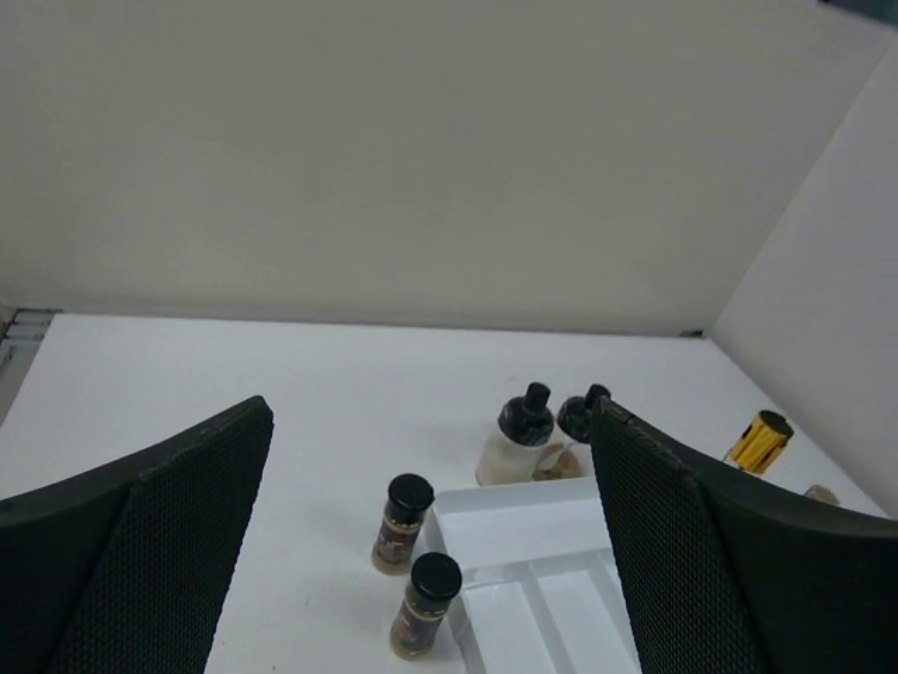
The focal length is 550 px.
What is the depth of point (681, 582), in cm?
8.8
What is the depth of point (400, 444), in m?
0.661
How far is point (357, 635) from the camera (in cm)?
47.0
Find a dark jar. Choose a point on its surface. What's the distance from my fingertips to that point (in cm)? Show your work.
Where the fingertips would meet: pixel (426, 404), depth ~ 14.9 cm
Dark jar: pixel (435, 583), depth ~ 41.7 cm
Forward = object depth - fingertip depth = 41.7 - 14.9 = 26.8 cm
Right of the fingertips ~ -0.4 cm
Down from the fingertips ~ 16.7 cm
Distance = sqrt(forward**2 + right**2 + down**2) = sqrt(26.8**2 + (-0.4)**2 + 16.7**2) = 31.6 cm
